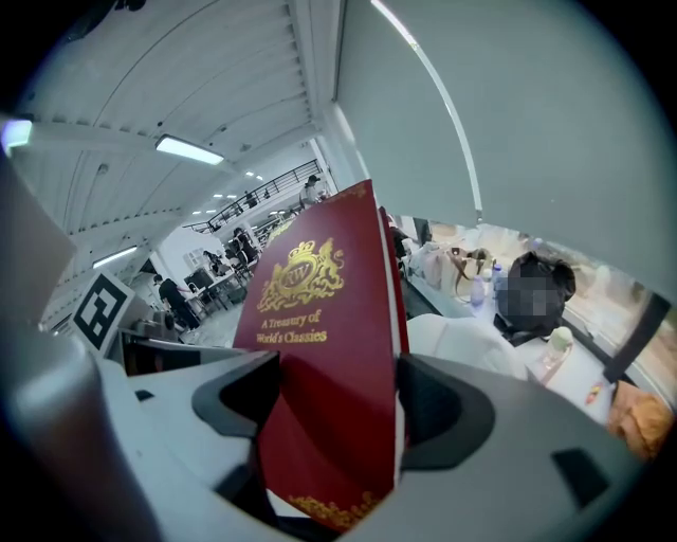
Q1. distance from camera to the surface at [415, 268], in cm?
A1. Maybe 111.8 cm.

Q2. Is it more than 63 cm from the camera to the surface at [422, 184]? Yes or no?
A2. yes

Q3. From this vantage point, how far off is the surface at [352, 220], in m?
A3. The surface at [352, 220] sits about 0.116 m away.

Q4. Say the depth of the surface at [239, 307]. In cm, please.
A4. Somewhere near 330.9 cm.

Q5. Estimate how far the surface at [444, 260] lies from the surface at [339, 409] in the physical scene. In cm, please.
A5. It comes to 100.7 cm.

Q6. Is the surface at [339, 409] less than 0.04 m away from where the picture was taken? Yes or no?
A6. no

